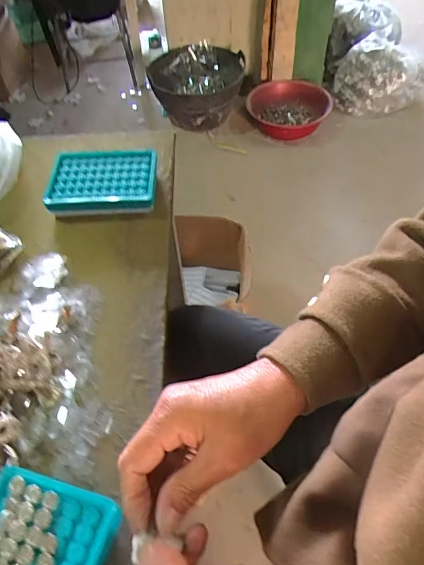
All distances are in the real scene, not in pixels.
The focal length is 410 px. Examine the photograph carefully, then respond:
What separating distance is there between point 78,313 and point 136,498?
21.4cm

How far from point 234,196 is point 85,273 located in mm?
1159

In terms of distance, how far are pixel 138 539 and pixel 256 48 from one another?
1.837 metres

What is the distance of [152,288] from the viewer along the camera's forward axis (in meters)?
0.432

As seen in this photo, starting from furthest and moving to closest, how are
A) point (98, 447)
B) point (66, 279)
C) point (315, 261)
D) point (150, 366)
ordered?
point (315, 261) > point (66, 279) > point (150, 366) > point (98, 447)

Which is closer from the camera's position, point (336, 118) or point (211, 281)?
point (211, 281)

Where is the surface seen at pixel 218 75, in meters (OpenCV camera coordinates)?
(0.029, -0.915, 1.796)

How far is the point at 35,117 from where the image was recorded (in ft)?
6.086

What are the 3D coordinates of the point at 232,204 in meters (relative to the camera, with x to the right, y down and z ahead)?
(0.077, -0.290, 1.508)

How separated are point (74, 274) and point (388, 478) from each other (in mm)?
349

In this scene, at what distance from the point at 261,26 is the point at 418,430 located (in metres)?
1.768

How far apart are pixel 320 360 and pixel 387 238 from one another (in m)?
0.127

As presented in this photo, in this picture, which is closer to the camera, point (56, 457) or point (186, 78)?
point (56, 457)

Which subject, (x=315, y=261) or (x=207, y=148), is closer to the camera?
(x=315, y=261)

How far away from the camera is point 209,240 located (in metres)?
1.132

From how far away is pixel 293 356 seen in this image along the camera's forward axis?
10.66 inches

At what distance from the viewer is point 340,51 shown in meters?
1.838

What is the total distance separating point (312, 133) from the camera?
5.534 ft

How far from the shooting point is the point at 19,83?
179.8 cm

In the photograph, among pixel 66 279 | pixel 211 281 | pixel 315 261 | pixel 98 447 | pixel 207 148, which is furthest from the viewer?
pixel 207 148

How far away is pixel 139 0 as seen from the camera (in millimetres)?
2260

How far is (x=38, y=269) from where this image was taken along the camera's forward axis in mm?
439

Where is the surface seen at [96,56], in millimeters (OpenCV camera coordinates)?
(-620, -1207, 2177)
